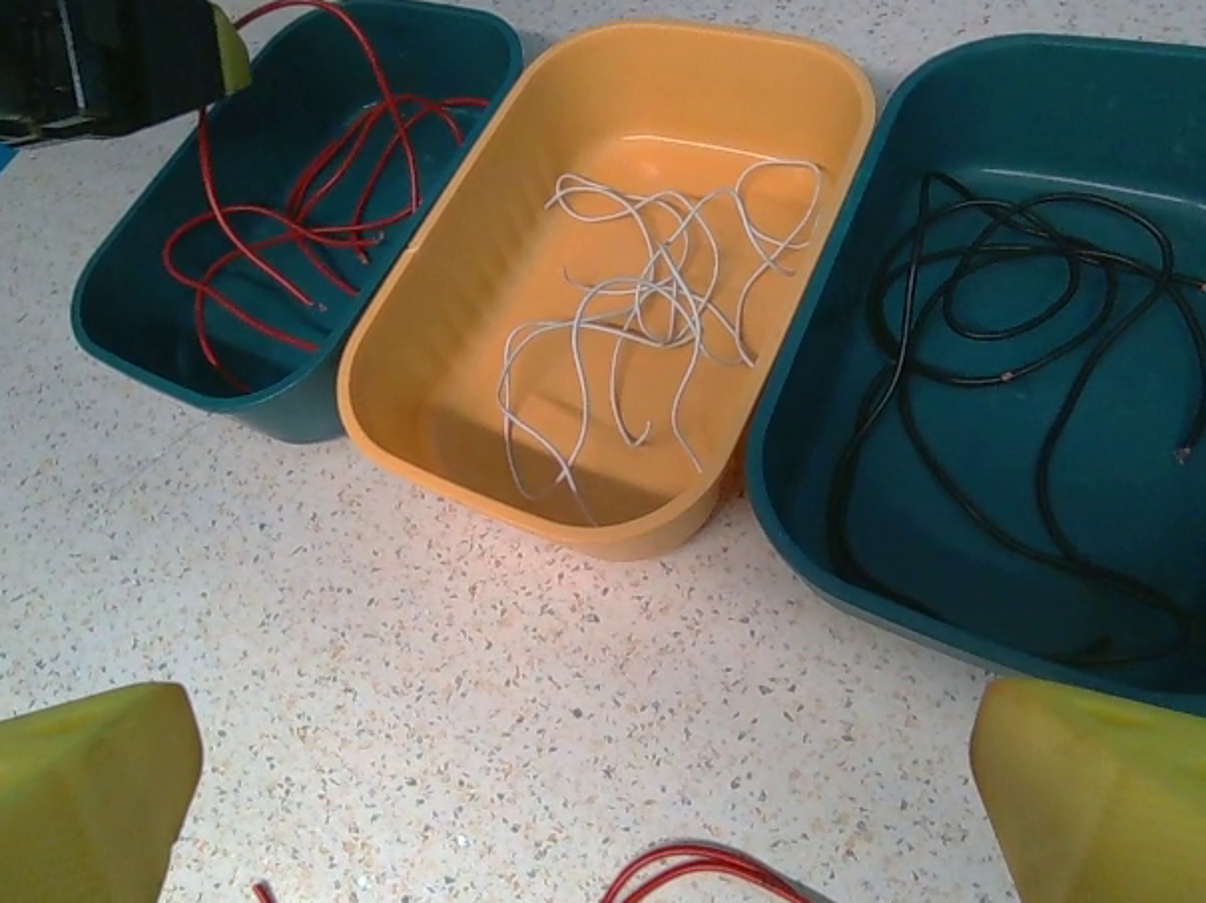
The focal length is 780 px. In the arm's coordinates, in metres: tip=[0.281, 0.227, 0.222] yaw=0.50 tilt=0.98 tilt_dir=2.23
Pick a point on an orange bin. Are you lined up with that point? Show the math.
Orange bin: pixel (529, 489)
Where the gripper would land if it went straight down: (715, 811)
Offset right in the picture ≈ -0.068 m
Offset up in the picture ≈ 0.127 m
Picture right, in the arm's axes = (cos(yaw), sin(yaw)) = (cos(0.50), sin(0.50)) = (0.878, 0.479)
Picture up, in the arm's axes = (-sin(yaw), cos(yaw)) = (-0.479, 0.878)
Move = offset right × picture right + offset up × picture up = -0.068 × (0.878, 0.479) + 0.127 × (-0.479, 0.878) = (-0.121, 0.079) m
Goal = tip + move = (0.281, 0.227) + (-0.121, 0.079) = (0.160, 0.306) m
Length of the move = √((-0.121)² + 0.079²) = 0.145 m
Lined up (within 0.02 m)? 0.145 ≥ 0.02, so no
